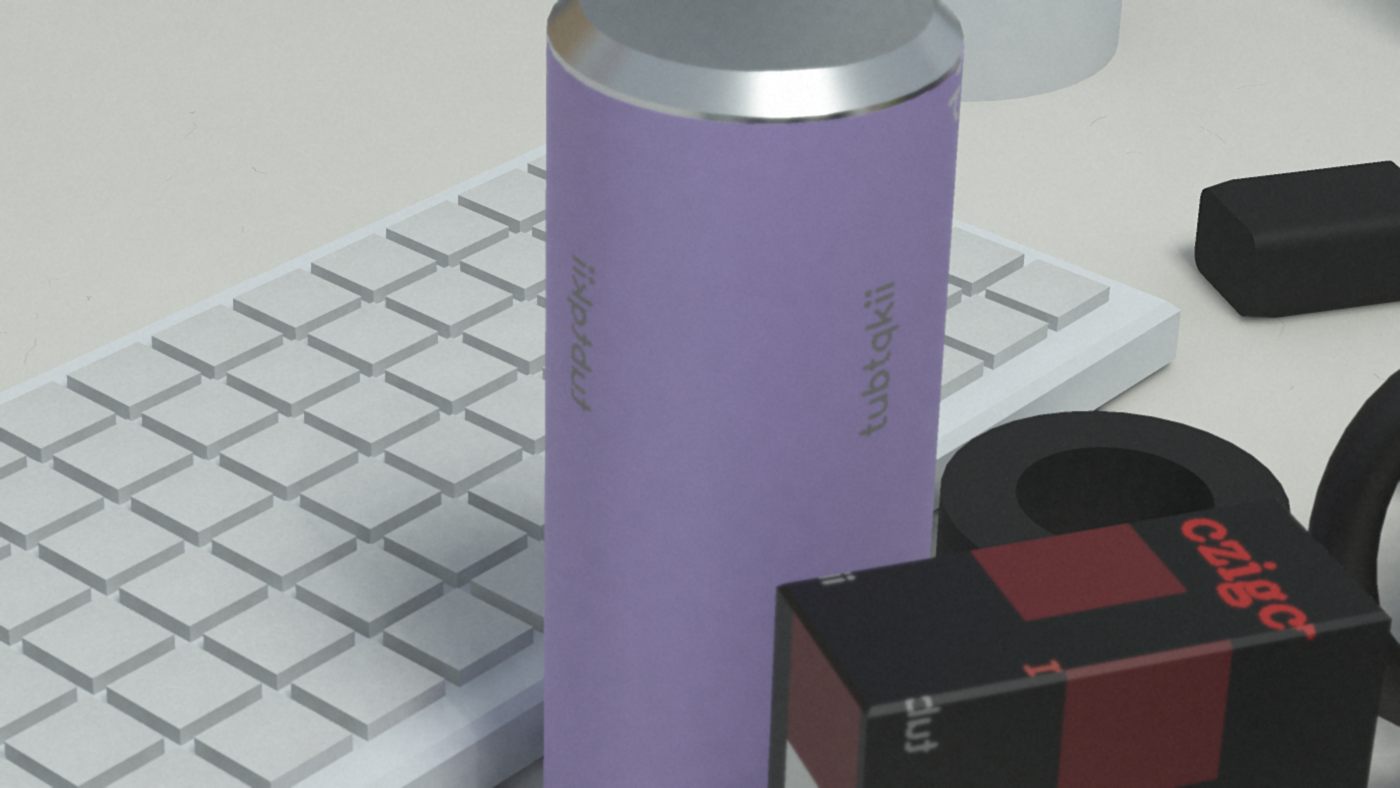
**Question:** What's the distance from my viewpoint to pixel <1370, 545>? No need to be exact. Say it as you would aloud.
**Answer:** forty-eight centimetres

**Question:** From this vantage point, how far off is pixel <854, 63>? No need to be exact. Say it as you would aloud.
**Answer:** forty-two centimetres

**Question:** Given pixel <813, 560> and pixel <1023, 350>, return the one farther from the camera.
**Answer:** pixel <1023, 350>

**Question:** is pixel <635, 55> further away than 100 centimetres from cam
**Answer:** nope

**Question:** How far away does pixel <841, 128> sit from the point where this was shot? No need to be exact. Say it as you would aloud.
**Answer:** forty-two centimetres

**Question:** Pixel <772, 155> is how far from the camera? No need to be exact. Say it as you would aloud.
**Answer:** forty-two centimetres

